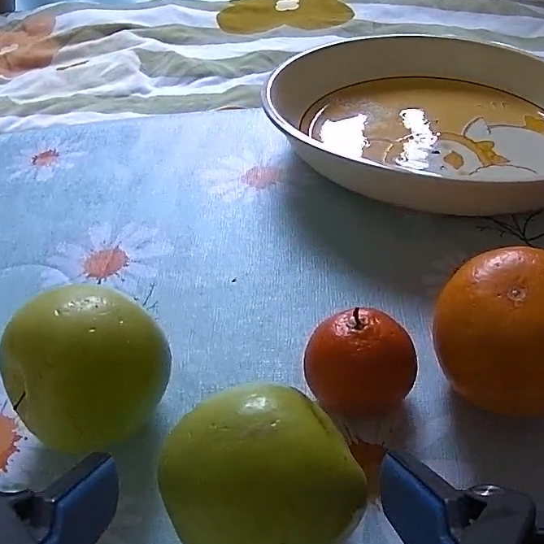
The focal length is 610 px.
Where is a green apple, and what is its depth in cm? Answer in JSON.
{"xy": [261, 483], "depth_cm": 12.9}
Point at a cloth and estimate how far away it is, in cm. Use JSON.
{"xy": [198, 215], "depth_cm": 29.6}
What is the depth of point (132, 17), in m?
1.09
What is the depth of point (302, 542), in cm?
13.4
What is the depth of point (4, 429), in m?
0.21
